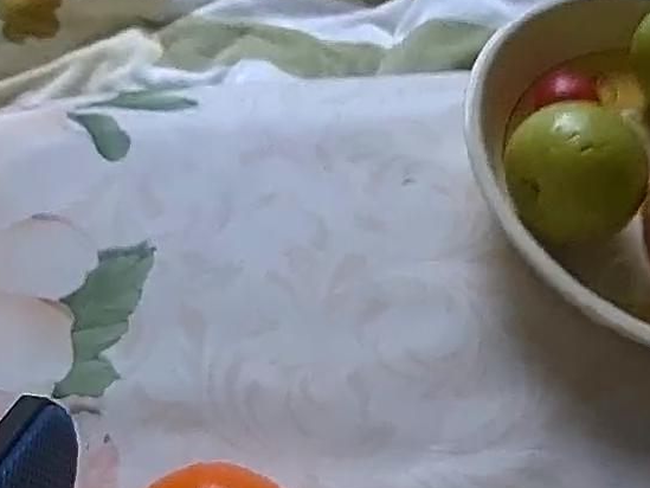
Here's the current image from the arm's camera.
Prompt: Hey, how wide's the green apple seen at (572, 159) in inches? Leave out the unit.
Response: 2

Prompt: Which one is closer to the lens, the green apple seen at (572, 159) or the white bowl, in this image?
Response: green apple

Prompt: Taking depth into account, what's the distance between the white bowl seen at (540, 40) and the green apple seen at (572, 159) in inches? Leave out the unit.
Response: 4

